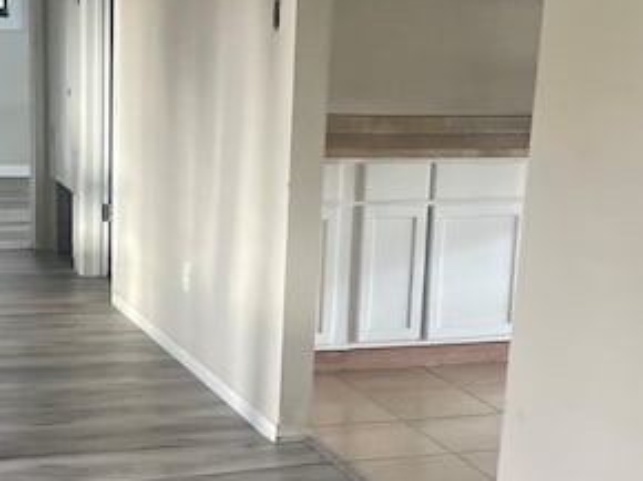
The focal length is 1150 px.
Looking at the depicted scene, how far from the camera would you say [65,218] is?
6.41m

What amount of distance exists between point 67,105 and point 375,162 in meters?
2.24

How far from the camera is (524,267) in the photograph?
2.61m

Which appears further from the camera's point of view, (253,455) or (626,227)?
(253,455)

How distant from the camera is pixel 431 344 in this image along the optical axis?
15.6ft

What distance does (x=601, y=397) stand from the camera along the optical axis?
2.41m

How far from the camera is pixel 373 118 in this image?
4.75 m

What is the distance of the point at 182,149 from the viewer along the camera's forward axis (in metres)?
4.56

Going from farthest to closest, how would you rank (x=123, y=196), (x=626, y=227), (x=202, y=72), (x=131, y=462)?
(x=123, y=196)
(x=202, y=72)
(x=131, y=462)
(x=626, y=227)

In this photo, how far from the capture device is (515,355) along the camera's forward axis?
8.74ft

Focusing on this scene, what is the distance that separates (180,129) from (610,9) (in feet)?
8.29

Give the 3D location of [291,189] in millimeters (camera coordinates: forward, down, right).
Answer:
(3704, -164, -97)

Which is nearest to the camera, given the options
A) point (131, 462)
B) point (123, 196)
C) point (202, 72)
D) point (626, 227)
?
point (626, 227)

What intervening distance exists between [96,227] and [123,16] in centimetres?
123

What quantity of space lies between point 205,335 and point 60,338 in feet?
2.58

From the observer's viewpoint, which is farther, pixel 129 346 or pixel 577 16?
pixel 129 346

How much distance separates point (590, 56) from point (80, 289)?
3777 millimetres

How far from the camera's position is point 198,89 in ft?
14.3

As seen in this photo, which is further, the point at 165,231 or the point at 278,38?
the point at 165,231

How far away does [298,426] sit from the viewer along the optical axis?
3920mm

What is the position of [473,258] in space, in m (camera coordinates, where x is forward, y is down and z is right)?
(4.68, 0.07, 0.61)

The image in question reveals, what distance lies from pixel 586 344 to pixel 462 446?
5.26 ft

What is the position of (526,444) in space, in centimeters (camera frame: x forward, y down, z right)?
(266, 46, 47)
